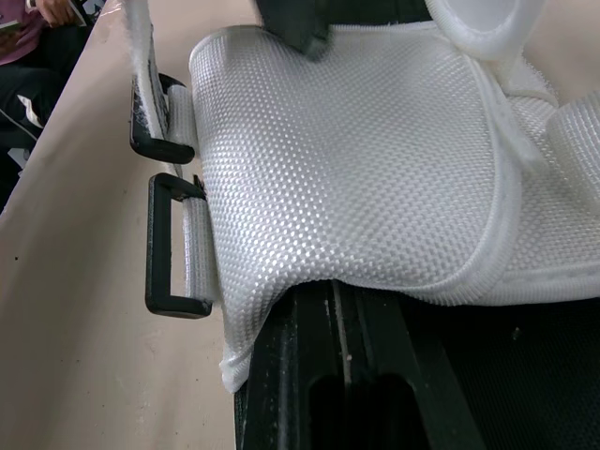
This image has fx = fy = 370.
- Let me know the depth of the spot at pixel (579, 172). In cm, please.
- 7.3 cm
- Can you tell how far the spot at pixel (580, 246) is from the camera? In cm, please.
- 6.9 cm
- Could you estimate how far the spot at pixel (278, 53) is from the camera? In cm, please.
- 8.7 cm
- Give me the depth of the spot at pixel (251, 98). In cm, please.
- 8.0 cm
